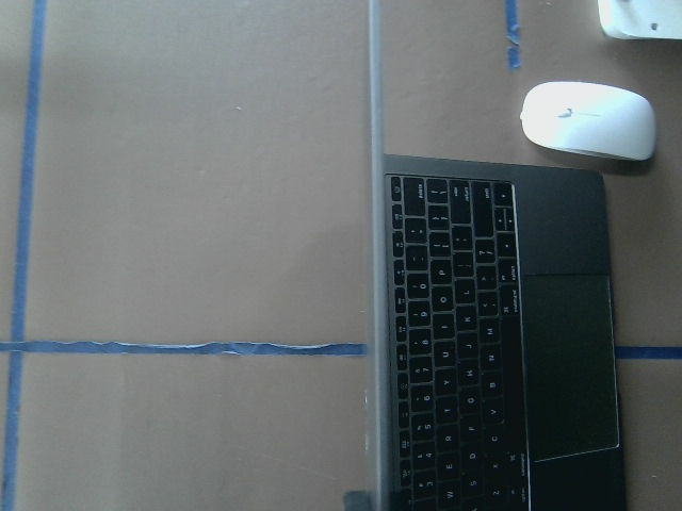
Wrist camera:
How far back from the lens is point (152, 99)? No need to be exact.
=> About 16 in from the camera.
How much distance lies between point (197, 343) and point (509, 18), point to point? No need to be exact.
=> Just about 15 in.
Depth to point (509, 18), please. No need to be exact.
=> Around 17 in.
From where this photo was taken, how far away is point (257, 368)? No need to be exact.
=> 15 in from the camera.
